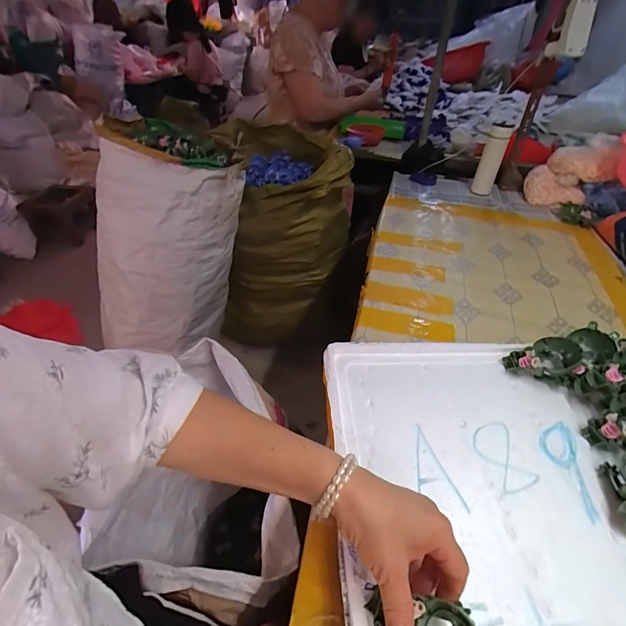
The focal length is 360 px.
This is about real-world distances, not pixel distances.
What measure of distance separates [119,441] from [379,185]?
1.255 metres

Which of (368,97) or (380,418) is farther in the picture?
(368,97)

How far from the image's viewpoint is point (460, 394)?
0.482 metres

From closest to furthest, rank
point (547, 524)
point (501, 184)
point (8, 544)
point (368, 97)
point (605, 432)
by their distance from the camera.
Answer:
point (8, 544) → point (547, 524) → point (605, 432) → point (501, 184) → point (368, 97)

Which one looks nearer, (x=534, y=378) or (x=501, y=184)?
(x=534, y=378)

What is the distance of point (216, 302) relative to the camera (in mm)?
1000

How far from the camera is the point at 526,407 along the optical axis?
46.7 centimetres

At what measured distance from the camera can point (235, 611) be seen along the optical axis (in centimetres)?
41.0

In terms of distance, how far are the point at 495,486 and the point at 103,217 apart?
2.869ft

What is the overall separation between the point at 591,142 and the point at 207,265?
1.108m

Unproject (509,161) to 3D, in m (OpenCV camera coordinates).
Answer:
(0.600, -0.462, 1.096)

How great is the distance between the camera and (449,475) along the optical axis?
396mm

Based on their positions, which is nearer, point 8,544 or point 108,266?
point 8,544

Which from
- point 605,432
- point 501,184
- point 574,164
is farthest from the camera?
point 501,184

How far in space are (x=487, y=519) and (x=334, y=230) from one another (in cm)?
88.8

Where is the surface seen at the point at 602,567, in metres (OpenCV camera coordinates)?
(0.269, 0.237, 0.335)

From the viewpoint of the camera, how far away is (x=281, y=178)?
1.159 metres

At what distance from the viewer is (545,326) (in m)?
0.629

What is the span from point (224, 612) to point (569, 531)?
14.99 inches

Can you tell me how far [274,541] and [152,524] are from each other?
0.256 meters

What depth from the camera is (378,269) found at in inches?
29.26

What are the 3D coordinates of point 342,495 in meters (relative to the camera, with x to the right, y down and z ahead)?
(0.022, 0.139, 0.273)

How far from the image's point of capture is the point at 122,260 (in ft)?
2.757
